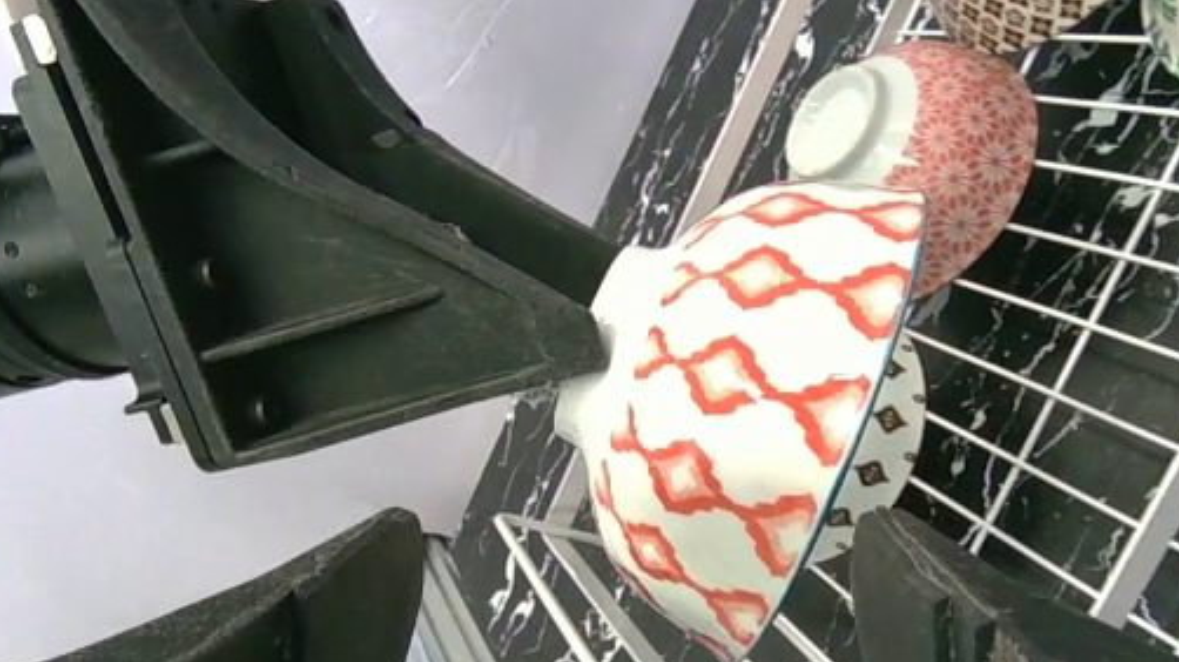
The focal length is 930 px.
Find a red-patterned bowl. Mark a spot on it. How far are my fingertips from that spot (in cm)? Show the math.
Where the fingertips would meet: at (637, 523), depth ~ 14.9 cm
Red-patterned bowl: at (933, 118), depth ~ 34.8 cm
Forward = object depth - fingertip depth = 34.8 - 14.9 = 19.9 cm
Right of the fingertips ~ 10.1 cm
Down from the fingertips ~ -13.1 cm
Total distance = sqrt(forward**2 + right**2 + down**2) = sqrt(19.9**2 + 10.1**2 + (-13.1)**2) = 25.9 cm
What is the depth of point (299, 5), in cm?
22.7
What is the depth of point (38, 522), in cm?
68.1
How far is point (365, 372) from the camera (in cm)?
19.6
